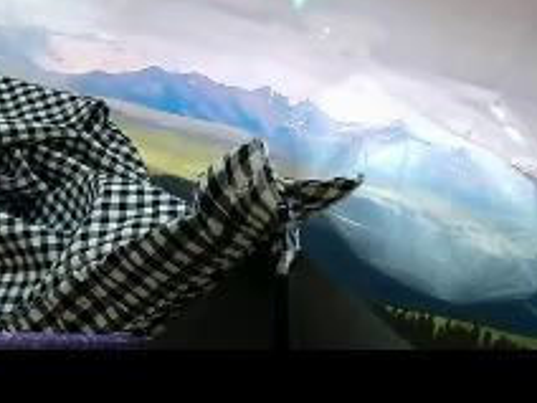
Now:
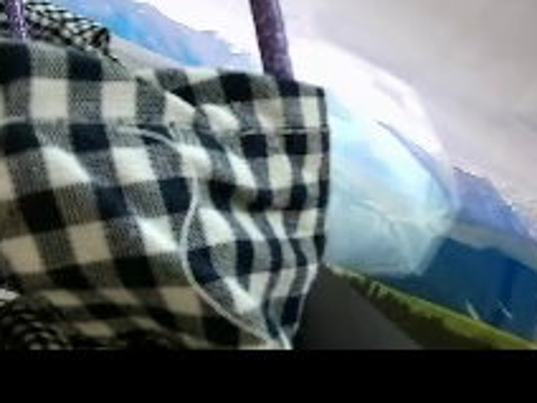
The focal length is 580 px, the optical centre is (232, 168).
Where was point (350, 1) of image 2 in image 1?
[408, 20]
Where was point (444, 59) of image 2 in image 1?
[529, 58]
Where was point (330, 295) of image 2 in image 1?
on the gripper
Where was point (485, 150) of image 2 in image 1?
out of view
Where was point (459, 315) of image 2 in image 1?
out of view
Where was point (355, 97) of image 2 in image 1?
[434, 121]
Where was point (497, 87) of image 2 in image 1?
out of view
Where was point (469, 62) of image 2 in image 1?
out of view
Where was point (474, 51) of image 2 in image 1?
out of view
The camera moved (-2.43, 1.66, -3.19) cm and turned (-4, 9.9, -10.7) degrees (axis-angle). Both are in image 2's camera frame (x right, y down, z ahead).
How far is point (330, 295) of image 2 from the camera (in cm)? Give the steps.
Same point in image 1: it moves with the camera, so can't triangulate
Depth by eye ≈ 12.8 cm
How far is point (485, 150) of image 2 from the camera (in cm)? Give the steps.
Same point in image 1: out of view, so can't triangulate
Depth by eye ≈ 58.4 cm
